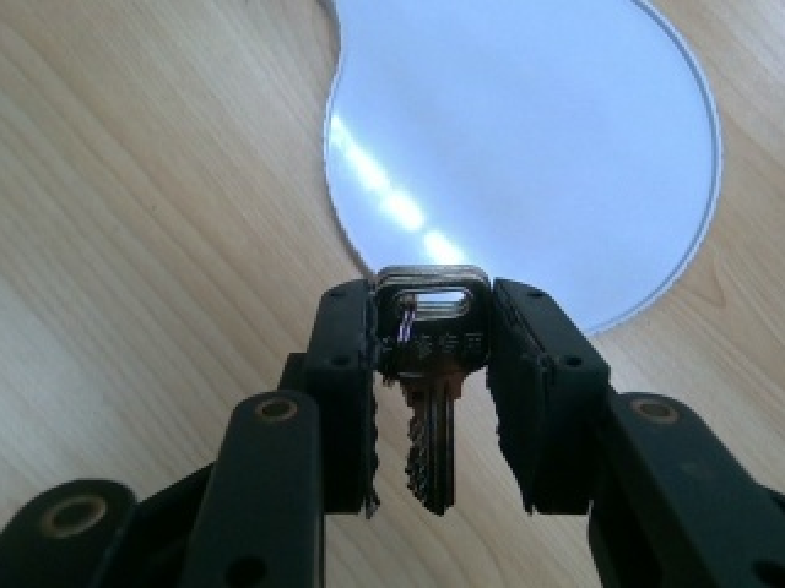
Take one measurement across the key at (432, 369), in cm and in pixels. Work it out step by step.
True size ≈ 4.8 cm
Opposite edges: (432, 268), (432, 510)
Size in the image = 510 − 268 = 242 px
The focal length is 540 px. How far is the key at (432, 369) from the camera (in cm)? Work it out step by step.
Distance from the camera = focal length × true size / size in the image = 540 × 4.8 / 242 = 10.7 cm
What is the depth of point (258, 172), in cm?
23.3
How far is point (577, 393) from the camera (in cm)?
7.5
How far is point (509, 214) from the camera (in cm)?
22.2
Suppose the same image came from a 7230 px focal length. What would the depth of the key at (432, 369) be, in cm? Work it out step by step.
Distance from the camera = focal length × true size / size in the image = 7230 × 4.8 / 242 = 143.4 cm
